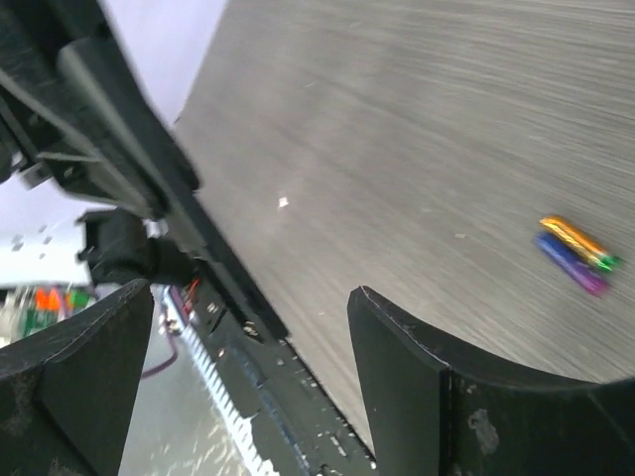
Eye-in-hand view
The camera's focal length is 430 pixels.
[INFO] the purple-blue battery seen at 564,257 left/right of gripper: right
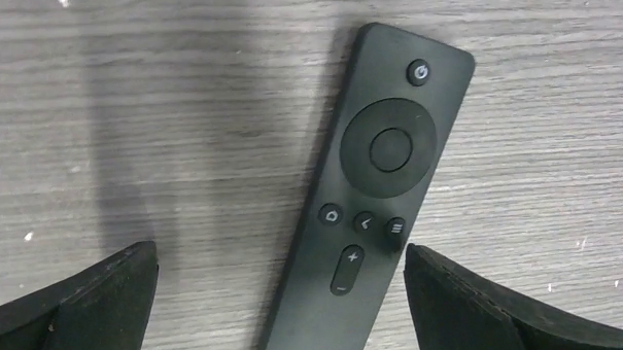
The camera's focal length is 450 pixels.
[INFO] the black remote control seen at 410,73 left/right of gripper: right
